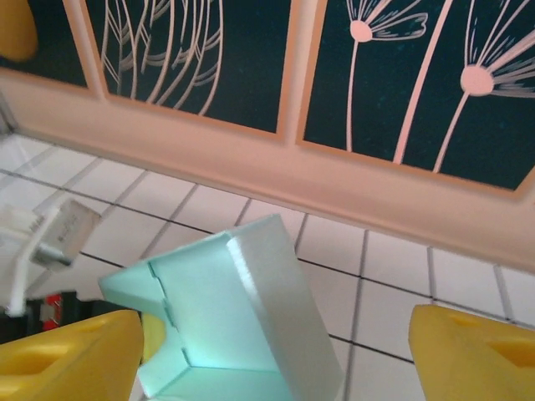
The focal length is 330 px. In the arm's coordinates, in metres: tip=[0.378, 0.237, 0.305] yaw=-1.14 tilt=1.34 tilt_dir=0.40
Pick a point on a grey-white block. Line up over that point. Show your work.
Grey-white block: at (63, 233)
Going straight down, the gripper lands: below the image
Gap right in the image ≈ -0.127 m
Gap up in the image ≈ 0.104 m
Image right, in the arm's axes = (cos(yaw), sin(yaw)) = (cos(-1.14), sin(-1.14)) = (0.418, -0.909)
Image up, in the arm's axes = (-sin(yaw), cos(yaw)) = (0.909, 0.418)
Move = gap right × image right + gap up × image up = -0.127 × (0.418, -0.909) + 0.104 × (0.909, 0.418) = (0.041, 0.159) m
New position = tip + move = (0.378, 0.237) + (0.041, 0.159) = (0.419, 0.396) m
Length of the move = √(0.041² + 0.159²) = 0.164 m
Lined up before the move (within 0.02 m)? 0.164 ≥ 0.02, so no
